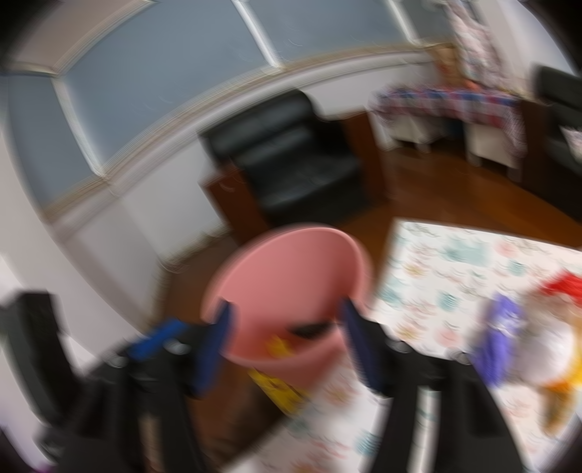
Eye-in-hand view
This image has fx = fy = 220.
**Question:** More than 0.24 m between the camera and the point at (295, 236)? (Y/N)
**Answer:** Y

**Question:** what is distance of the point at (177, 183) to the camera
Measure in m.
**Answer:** 1.5 m

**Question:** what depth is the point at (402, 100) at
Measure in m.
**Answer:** 1.3 m

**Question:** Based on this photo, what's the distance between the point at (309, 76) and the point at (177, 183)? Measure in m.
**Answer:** 1.3 m

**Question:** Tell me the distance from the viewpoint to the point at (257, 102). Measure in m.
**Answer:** 1.3 m

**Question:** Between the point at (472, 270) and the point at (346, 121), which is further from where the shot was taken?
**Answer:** the point at (346, 121)

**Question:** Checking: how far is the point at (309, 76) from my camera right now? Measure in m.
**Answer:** 1.3 m

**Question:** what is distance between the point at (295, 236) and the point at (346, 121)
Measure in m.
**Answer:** 0.9 m

